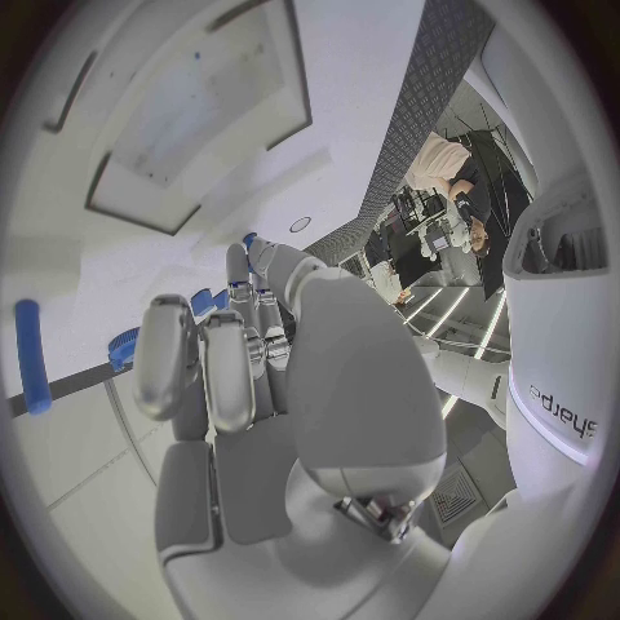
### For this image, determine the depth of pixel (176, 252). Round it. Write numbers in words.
four inches

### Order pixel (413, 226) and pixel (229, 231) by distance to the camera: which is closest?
pixel (229, 231)

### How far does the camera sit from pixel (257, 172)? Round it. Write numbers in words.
three inches

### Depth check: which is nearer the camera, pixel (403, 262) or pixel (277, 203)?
pixel (277, 203)

